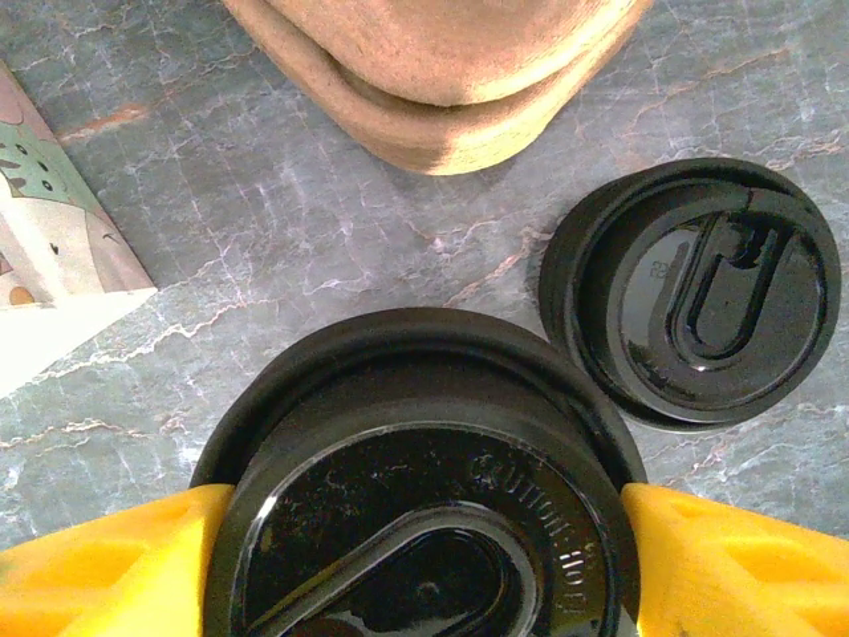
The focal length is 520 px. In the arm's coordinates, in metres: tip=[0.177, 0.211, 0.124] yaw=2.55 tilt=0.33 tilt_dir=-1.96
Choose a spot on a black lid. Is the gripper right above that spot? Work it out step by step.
Black lid: pixel (431, 470)
Spot straight below the gripper: (431, 509)
Gap right in the image ≈ 0.001 m
Gap up in the image ≈ 0.013 m
Image right, in the arm's axes = (cos(yaw), sin(yaw)) = (cos(2.55), sin(2.55)) = (-0.830, 0.558)
Image up, in the arm's axes = (-sin(yaw), cos(yaw)) = (-0.558, -0.830)
Move = gap right · image right + gap up · image up = 0.001 · (-0.830, 0.558) + 0.013 · (-0.558, -0.830) = (-0.008, -0.010) m
New position = tip + move = (0.177, 0.211) + (-0.008, -0.010) = (0.169, 0.201) m
Distance to move = √((-0.008)² + (-0.010)²) = 0.013 m
Lined up (within 0.02 m)? 0.013 < 0.02, so yes
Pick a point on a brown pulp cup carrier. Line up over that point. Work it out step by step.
Brown pulp cup carrier: pixel (443, 85)
Spot straight below the gripper: (431, 509)
Gap right in the image ≈ 0.002 m
Gap up in the image ≈ 0.078 m
Image right, in the arm's axes = (cos(yaw), sin(yaw)) = (cos(2.55), sin(2.55)) = (-0.830, 0.558)
Image up, in the arm's axes = (-sin(yaw), cos(yaw)) = (-0.558, -0.830)
Move = gap right · image right + gap up · image up = 0.002 · (-0.830, 0.558) + 0.078 · (-0.558, -0.830) = (-0.045, -0.064) m
New position = tip + move = (0.177, 0.211) + (-0.045, -0.064) = (0.132, 0.147) m
Distance to move = √((-0.045)² + (-0.064)²) = 0.078 m
Lined up already (within 0.02 m)? 0.078 ≥ 0.02, so no
